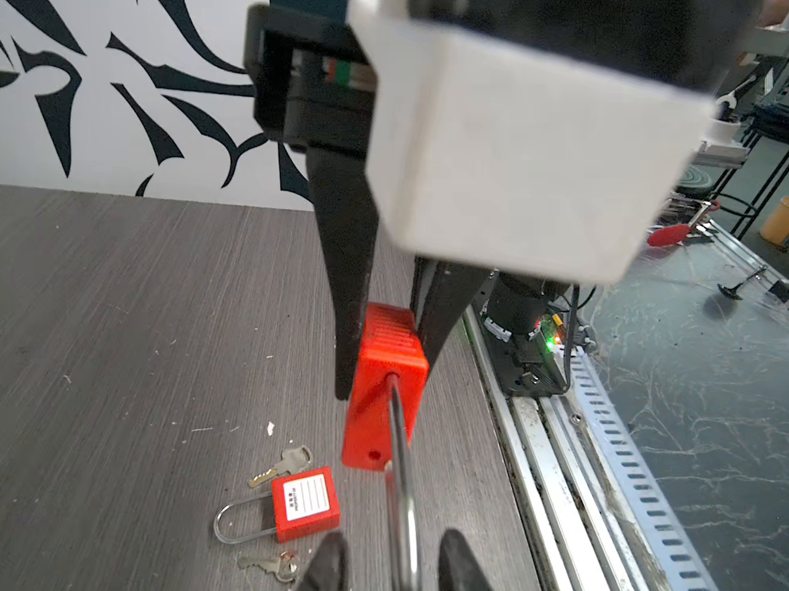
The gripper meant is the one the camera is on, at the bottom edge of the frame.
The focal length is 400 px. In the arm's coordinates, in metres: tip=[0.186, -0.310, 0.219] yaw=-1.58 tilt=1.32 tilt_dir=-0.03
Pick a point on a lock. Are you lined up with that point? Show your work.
Lock: at (377, 414)
Spot straight below the gripper: (387, 558)
Gap right in the image ≈ -0.002 m
Gap up in the image ≈ 0.039 m
Image right, in the arm's axes = (cos(yaw), sin(yaw)) = (cos(-1.58), sin(-1.58)) = (-0.009, -1.000)
Image up, in the arm's axes = (-sin(yaw), cos(yaw)) = (1.000, -0.009)
Move = gap right × image right + gap up × image up = -0.002 × (-0.009, -1.000) + 0.039 × (1.000, -0.009) = (0.039, 0.002) m
New position = tip + move = (0.186, -0.310) + (0.039, 0.002) = (0.225, -0.308) m
Length of the move = √(0.039² + 0.002²) = 0.039 m
Lined up (within 0.02 m)? 0.039 ≥ 0.02, so no
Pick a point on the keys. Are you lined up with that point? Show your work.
Keys: at (285, 464)
Spot straight below the gripper: (387, 558)
Gap right in the image ≈ -0.067 m
Gap up in the image ≈ 0.142 m
Image right, in the arm's axes = (cos(yaw), sin(yaw)) = (cos(-1.58), sin(-1.58)) = (-0.009, -1.000)
Image up, in the arm's axes = (-sin(yaw), cos(yaw)) = (1.000, -0.009)
Move = gap right × image right + gap up × image up = -0.067 × (-0.009, -1.000) + 0.142 × (1.000, -0.009) = (0.143, 0.066) m
New position = tip + move = (0.186, -0.310) + (0.143, 0.066) = (0.329, -0.244) m
Length of the move = √(0.143² + 0.066²) = 0.157 m
Lined up (within 0.02 m)? 0.157 ≥ 0.02, so no
